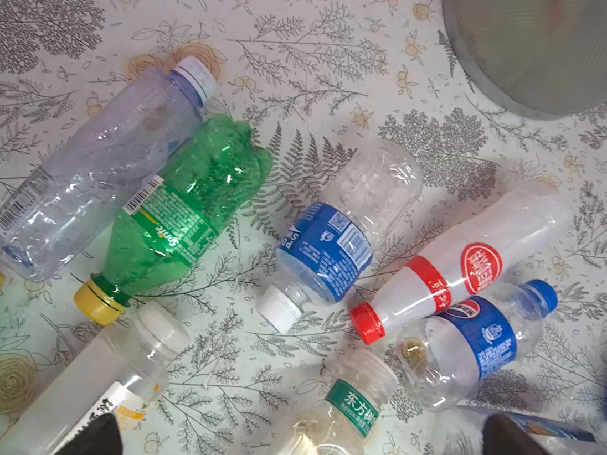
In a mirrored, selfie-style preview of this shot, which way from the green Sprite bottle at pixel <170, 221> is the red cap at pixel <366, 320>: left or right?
left

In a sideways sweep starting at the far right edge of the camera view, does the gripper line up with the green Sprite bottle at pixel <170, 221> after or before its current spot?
after

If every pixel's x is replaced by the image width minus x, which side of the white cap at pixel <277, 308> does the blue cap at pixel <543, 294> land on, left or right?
left

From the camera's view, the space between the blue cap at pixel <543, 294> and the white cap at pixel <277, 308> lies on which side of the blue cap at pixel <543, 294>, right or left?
left

